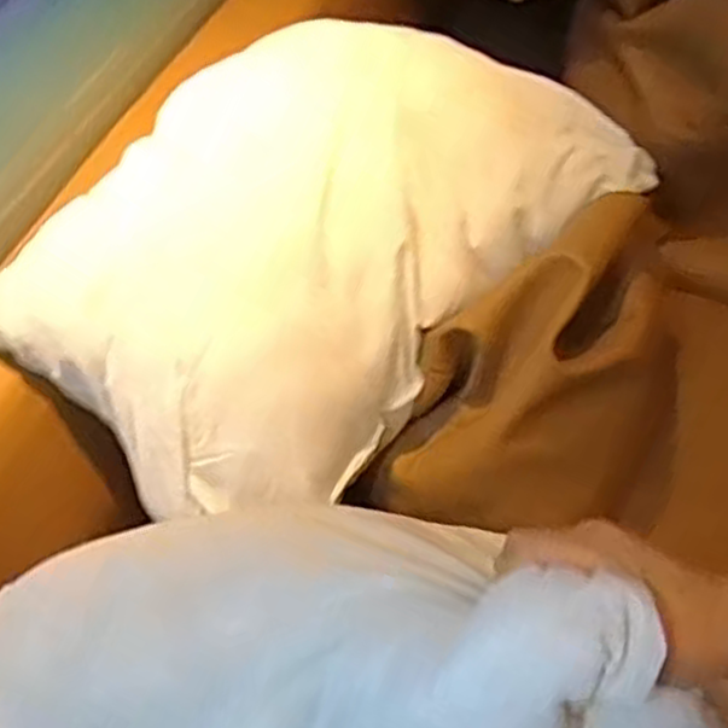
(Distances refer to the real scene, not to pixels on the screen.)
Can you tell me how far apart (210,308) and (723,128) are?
0.64 metres

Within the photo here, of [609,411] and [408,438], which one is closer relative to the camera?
[609,411]

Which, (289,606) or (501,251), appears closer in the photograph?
(289,606)

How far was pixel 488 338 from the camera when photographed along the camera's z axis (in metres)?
0.79

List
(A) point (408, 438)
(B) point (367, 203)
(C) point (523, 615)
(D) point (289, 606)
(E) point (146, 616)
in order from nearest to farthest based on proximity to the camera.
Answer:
(C) point (523, 615)
(D) point (289, 606)
(E) point (146, 616)
(B) point (367, 203)
(A) point (408, 438)

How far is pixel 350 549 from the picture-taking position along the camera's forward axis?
470 mm

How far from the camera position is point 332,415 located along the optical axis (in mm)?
837

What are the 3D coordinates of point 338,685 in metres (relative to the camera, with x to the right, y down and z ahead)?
(-0.011, 0.144, 0.405)

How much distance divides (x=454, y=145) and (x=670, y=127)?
0.38 m

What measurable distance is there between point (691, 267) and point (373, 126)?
0.61 meters

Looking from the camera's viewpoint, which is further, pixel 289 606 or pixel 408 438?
pixel 408 438

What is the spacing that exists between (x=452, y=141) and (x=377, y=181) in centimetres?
8.7

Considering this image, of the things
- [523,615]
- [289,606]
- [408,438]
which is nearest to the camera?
[523,615]

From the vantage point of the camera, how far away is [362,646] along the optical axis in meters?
0.40

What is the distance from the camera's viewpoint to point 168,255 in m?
0.84

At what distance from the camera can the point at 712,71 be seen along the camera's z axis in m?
1.07

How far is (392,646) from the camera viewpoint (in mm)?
380

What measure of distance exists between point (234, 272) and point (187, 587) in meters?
0.40

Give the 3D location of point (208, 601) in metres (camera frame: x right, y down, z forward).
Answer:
(-0.084, 0.128, 0.489)

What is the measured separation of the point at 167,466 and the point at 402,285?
265mm

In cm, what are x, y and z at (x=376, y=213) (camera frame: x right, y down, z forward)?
(1.1, -13.6, 82.1)

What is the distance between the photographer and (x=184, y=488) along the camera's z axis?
794 mm

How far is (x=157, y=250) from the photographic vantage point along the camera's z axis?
33.17 inches
